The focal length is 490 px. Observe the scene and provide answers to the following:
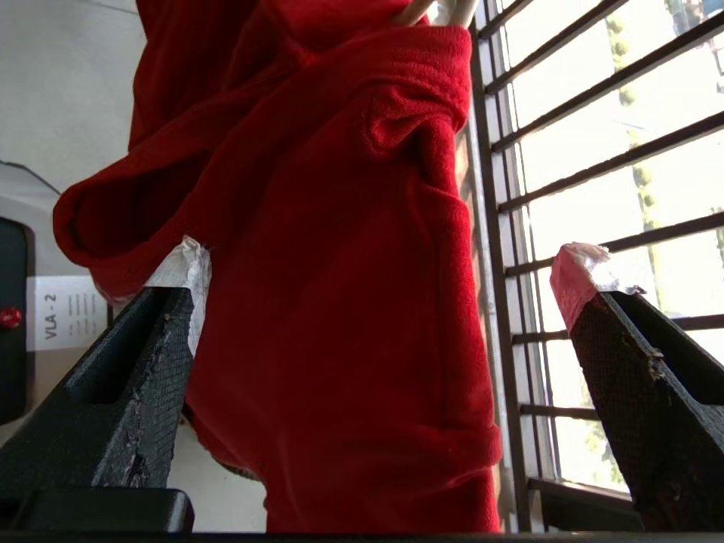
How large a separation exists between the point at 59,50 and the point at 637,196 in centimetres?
111.1

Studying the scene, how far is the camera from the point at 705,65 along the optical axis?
69.1 cm

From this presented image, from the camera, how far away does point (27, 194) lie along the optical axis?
0.682 meters

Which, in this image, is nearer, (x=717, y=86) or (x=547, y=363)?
(x=717, y=86)

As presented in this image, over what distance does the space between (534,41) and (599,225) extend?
1.313ft

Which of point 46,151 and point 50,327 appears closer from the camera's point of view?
point 50,327

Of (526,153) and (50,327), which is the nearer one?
(50,327)

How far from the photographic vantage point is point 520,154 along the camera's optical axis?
97.1 centimetres

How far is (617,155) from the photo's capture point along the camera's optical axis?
0.793 m

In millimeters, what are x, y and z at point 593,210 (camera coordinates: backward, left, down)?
(-835, -392, -103)

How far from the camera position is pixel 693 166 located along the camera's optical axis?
0.711 m

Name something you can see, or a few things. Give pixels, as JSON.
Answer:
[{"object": "cloth", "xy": [343, 302]}]

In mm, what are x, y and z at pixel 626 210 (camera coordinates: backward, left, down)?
(-788, -421, -97)

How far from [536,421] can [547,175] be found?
44.8 cm

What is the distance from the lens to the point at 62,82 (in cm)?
94.6

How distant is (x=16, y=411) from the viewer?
2.072ft

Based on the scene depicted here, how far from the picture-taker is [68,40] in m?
0.968

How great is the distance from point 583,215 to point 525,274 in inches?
5.70
